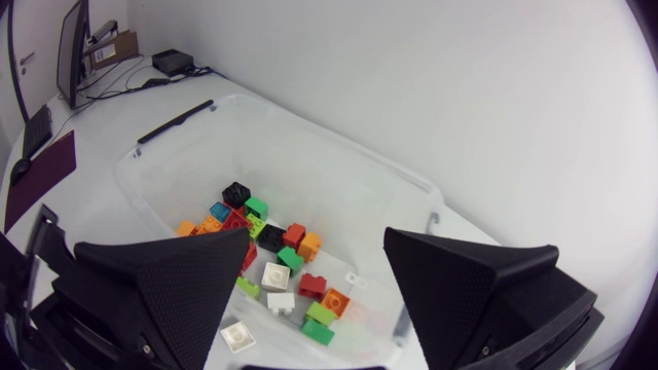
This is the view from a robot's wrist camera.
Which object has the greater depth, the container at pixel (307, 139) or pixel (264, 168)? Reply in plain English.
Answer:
It would be pixel (264, 168).
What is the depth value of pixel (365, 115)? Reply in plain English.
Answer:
Roughly 19.4 inches.
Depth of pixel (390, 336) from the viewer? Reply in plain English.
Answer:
It's 4.7 inches away.
